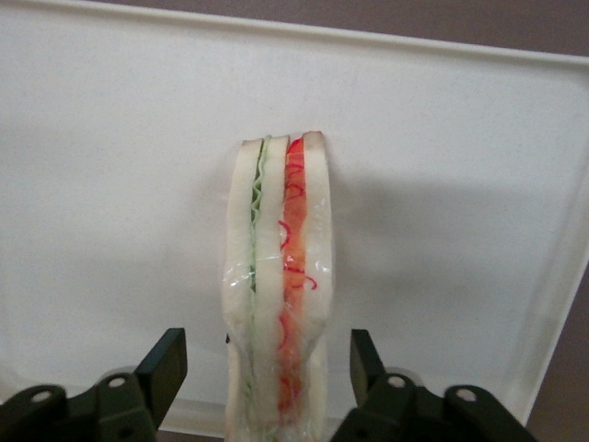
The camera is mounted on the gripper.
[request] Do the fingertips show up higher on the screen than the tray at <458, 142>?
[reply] No.
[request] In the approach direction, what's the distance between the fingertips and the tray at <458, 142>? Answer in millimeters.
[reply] 49 millimeters.
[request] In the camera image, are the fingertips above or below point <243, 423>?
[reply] Above.
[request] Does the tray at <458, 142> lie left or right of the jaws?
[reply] Right.
